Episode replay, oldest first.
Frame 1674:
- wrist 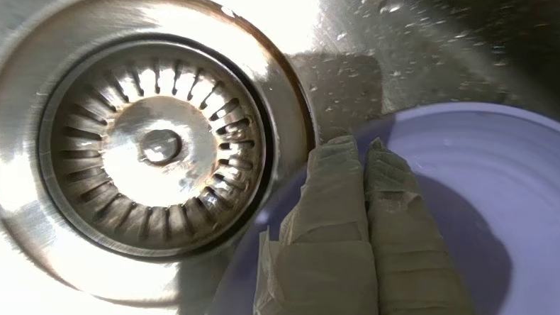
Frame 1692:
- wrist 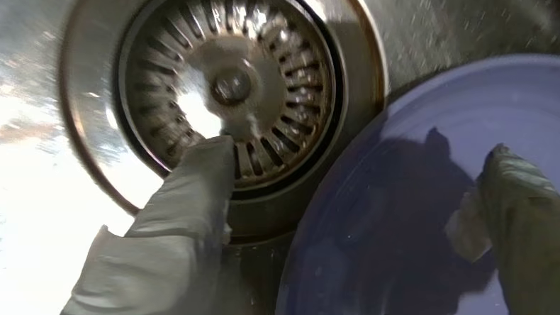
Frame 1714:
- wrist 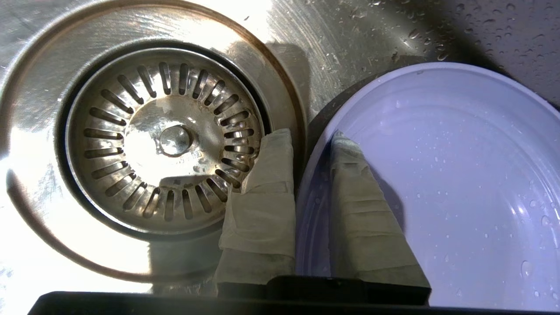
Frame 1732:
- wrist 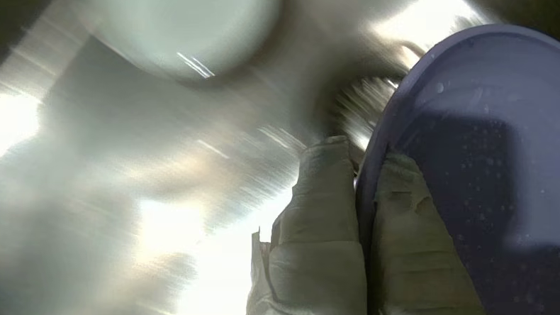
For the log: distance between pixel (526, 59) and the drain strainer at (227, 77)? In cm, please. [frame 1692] 12.1
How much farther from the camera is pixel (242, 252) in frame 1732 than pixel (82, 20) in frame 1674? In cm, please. 13.7
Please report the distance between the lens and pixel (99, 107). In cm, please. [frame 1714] 14.0
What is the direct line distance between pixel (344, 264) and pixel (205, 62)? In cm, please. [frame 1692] 9.7
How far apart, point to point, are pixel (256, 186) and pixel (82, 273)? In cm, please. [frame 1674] 7.3
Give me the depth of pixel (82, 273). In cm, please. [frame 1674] 17.5
